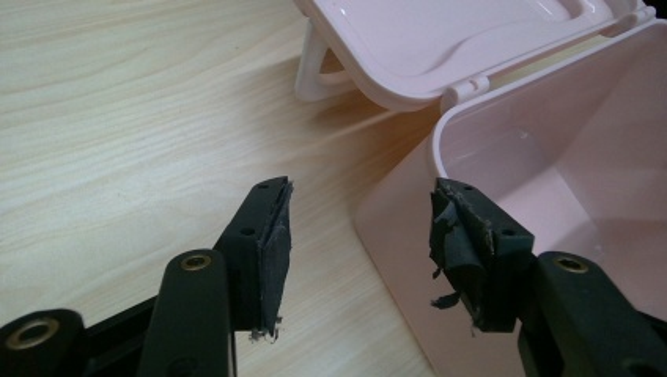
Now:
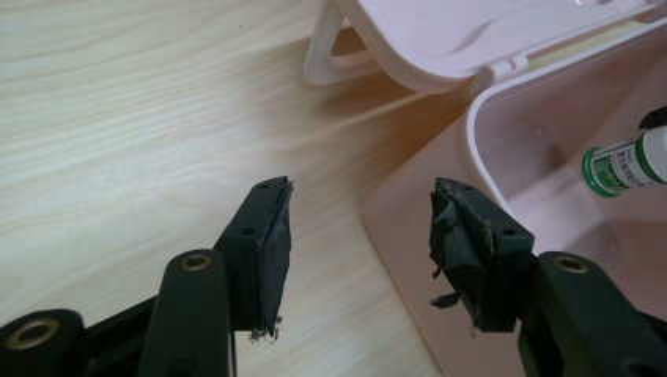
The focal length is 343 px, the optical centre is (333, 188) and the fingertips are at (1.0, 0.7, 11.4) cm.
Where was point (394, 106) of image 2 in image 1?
[379, 118]
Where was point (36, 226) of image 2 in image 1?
[55, 239]
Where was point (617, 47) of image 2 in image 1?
[579, 63]
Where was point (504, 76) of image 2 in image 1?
[467, 95]
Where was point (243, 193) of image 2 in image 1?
[242, 199]
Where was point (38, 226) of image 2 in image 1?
[57, 239]
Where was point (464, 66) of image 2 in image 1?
[434, 86]
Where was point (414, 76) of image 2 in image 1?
[386, 96]
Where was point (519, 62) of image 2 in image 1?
[481, 82]
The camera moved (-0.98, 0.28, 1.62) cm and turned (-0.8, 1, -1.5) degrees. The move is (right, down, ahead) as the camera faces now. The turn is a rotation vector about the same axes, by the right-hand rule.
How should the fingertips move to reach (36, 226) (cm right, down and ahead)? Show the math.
Match in image 1: (55, 239)
Lens distortion: small
Without the rotation = (55, 239) rotated by (0.8, -1, 1.5) degrees = (44, 227)
Shift in x = 44 − 36 = 8 px, too small to triangulate
Estimated depth ≈ 18.6 cm
Right of the camera ≈ -16.3 cm
Down from the camera ≈ 2.1 cm
From the fingertips = (right, down, depth) − fingertips = (-16.3, 2.1, 18.6) − (1.0, 0.7, 11.4) = (-17.3, 1.4, 7.2) cm
If I closed now, would that point be between the fingertips? no
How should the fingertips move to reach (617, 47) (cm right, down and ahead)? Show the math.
Match in image 1: (579, 63)
Lens distortion: small
Without the rotation = (579, 63) rotated by (0.8, -1, 1.5) degrees = (574, 66)
Shift in x = 574 − 617 = -43 px
Pixels from centre = 574 − 333 = 241 px
Depth = (focal length × move right − pixels from centre × move ahead) ÷ shift = (343 × (-0.98) − 241 × 1.62) ÷ (-43) = (-336.14 − 390.42) ÷ (-43) = -726.56 ÷ (-43) = 16.9 cm
Right of the camera ≈ 14.2 cm
Down from the camera ≈ -7.0 cm
From the fingertips = (right, down, depth) − fingertips = (14.2, -7.0, 16.9) − (1.0, 0.7, 11.4) = (13.2, -7.7, 5.5) cm
If I closed now, would that point be between the fingertips? no
